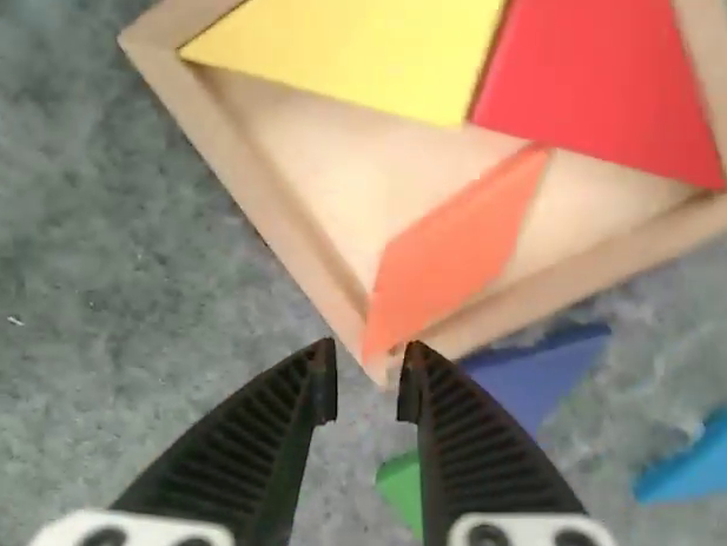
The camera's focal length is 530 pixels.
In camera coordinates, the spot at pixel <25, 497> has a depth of 208 millimetres.
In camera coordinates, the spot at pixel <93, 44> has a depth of 134 millimetres.
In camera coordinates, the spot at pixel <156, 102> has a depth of 140 millimetres.
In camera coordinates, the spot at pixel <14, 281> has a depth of 167 millimetres.
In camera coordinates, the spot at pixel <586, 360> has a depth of 162 millimetres.
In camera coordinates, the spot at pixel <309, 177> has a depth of 144 millimetres.
